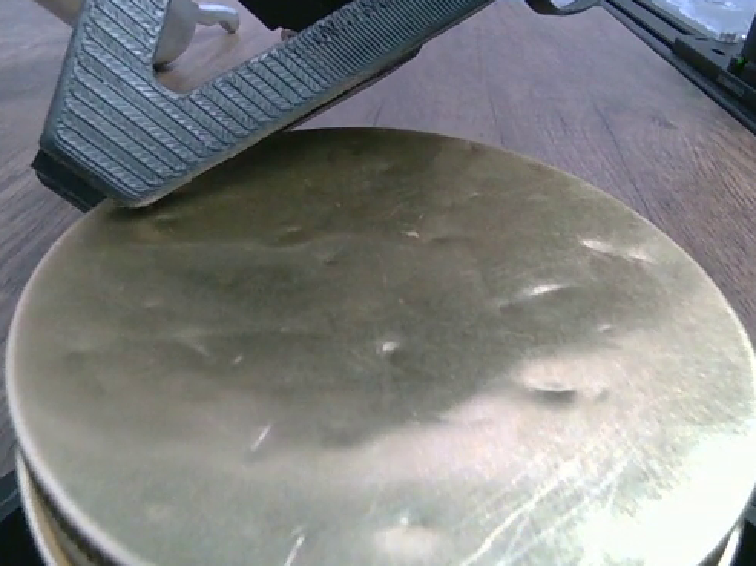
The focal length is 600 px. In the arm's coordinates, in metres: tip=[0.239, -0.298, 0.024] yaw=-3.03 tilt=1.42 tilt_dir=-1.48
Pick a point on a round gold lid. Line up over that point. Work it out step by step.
Round gold lid: at (382, 370)
Spot straight below the gripper: (373, 468)
Error right in the image: about -0.001 m
Error up in the image: about -0.012 m, ignoring height (the point only appears above the landing spot because of the viewpoint)
Image right, in the arm's axes = (cos(yaw), sin(yaw)) = (cos(-3.03), sin(-3.03)) = (-0.994, -0.111)
Image up, in the arm's axes = (-sin(yaw), cos(yaw)) = (0.111, -0.994)
Move = error right * image right + error up * image up = -0.001 * (-0.994, -0.111) + (-0.012) * (0.111, -0.994) = (0.000, 0.012) m
Target = tip + move = (0.239, -0.298) + (0.000, 0.012) = (0.239, -0.286) m
Length of the move = sqrt(0.000^2 + 0.012^2) = 0.012 m
Lined up to begin with (within 0.02 m)? 0.012 < 0.02, so yes
